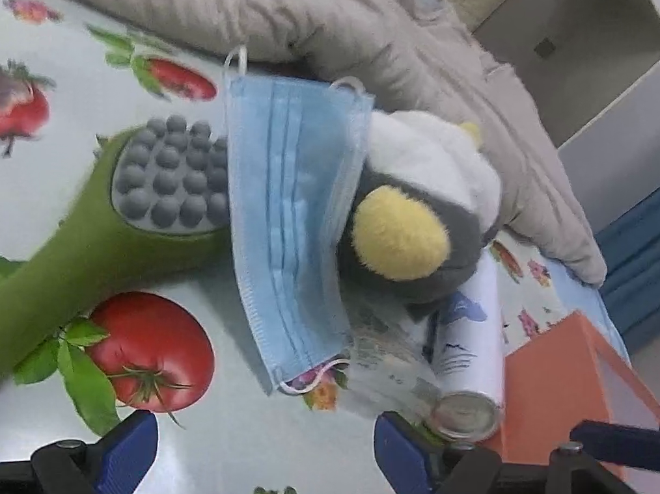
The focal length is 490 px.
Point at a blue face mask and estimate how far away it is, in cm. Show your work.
Position in the image: (296, 135)
Edge pixels: (271, 380), (301, 80)
Span in pixels = √((301 - 271)² + (380 - 80)²) = 301 px
Real span ≈ 17.2 cm
Depth = focal length · real span / span in pixels = 490 · 17.2 / 301 = 28.0 cm
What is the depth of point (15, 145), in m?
0.25
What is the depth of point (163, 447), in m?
0.22
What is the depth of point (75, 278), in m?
0.21
